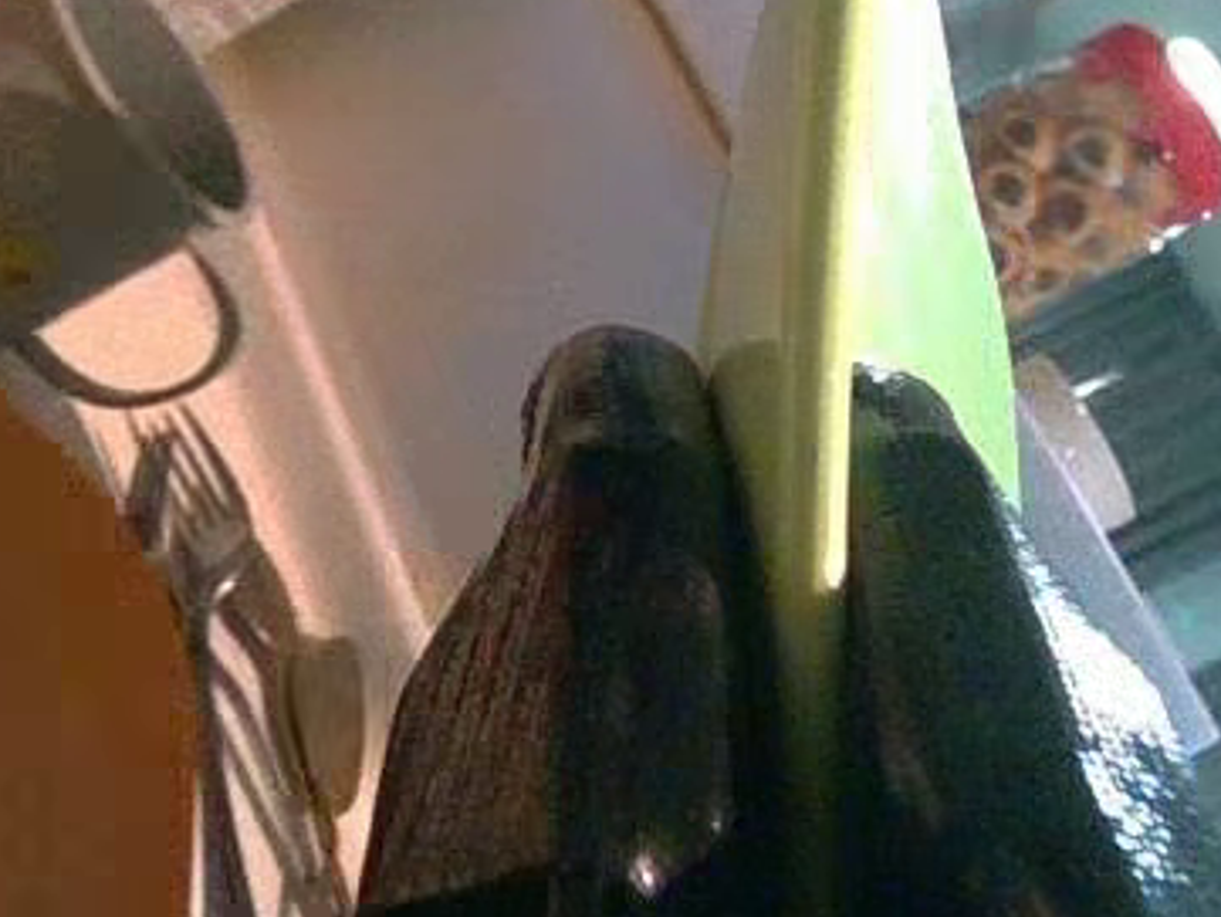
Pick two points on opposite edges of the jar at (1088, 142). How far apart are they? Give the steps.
True size ≈ 9.5 cm
Endpoints: (1047, 66), (1149, 254)
Size in pixels = sqrt((1149 - 1047)^2 + (254 - 66)^2) = 214 px
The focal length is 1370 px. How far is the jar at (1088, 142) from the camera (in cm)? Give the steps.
Depth = focal length * true size / size in pixels = 1370 * 9.5 / 214 = 60.8 cm
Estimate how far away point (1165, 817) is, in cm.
6.0
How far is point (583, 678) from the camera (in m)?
0.06
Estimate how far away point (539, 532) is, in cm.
7.0
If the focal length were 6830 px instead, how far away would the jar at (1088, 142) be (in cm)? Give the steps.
Depth = focal length * true size / size in pixels = 6830 * 9.5 / 214 = 303.2 cm
